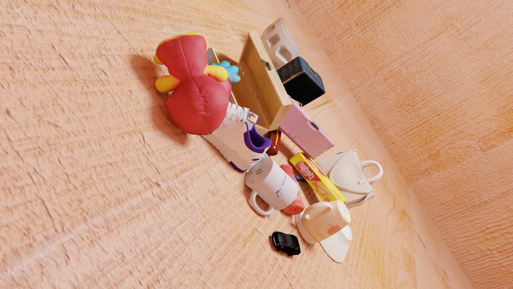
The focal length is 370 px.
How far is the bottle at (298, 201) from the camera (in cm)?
96.9
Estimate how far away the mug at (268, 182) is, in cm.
85.4
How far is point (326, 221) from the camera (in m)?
0.90
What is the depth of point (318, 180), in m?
1.10
